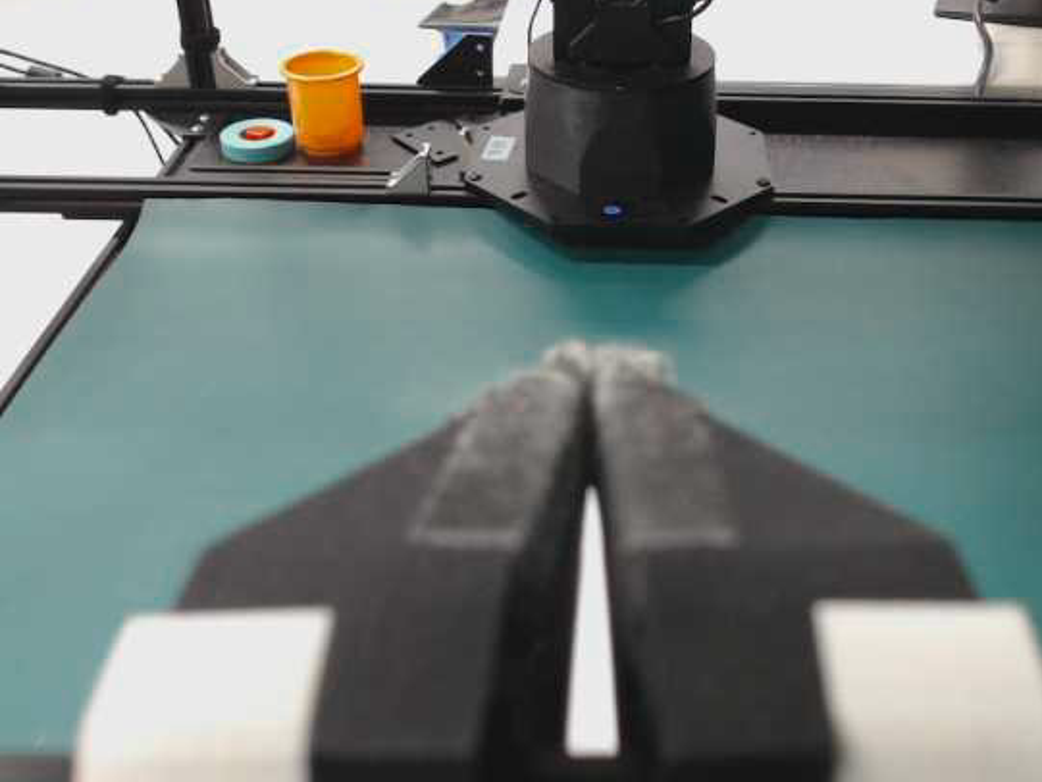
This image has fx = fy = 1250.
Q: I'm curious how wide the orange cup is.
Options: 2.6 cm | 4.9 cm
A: 4.9 cm
